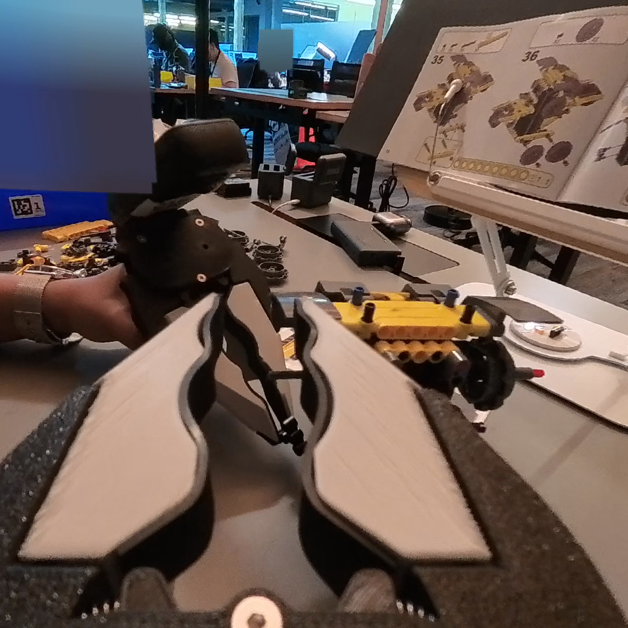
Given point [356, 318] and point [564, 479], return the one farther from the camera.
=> Point [564, 479].
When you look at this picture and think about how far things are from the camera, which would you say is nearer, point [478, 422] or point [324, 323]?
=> Point [324, 323].
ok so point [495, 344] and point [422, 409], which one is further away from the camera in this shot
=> Point [495, 344].
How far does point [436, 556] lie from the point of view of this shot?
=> Approximately 6.3 cm.
